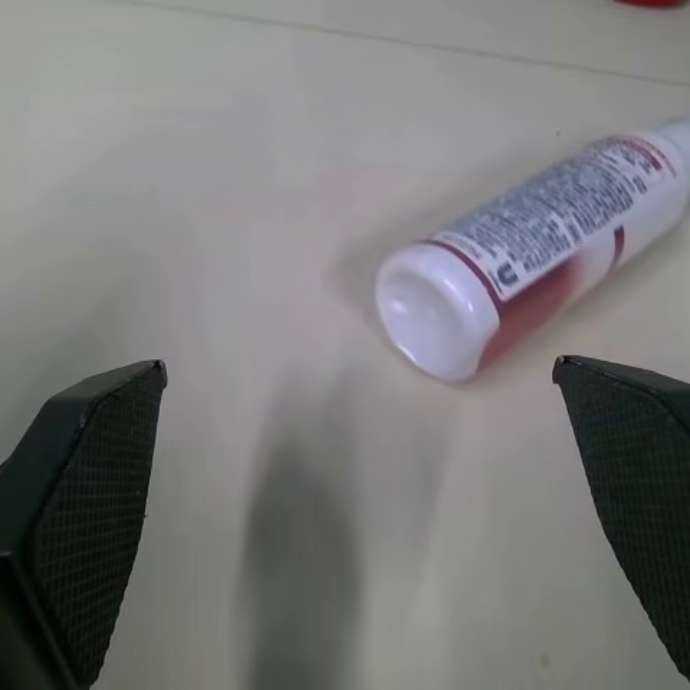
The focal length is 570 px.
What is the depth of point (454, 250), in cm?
14.7
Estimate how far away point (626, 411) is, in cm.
8.1
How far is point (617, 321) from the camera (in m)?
0.183
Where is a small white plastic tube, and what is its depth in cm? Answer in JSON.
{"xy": [463, 293], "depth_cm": 14.3}
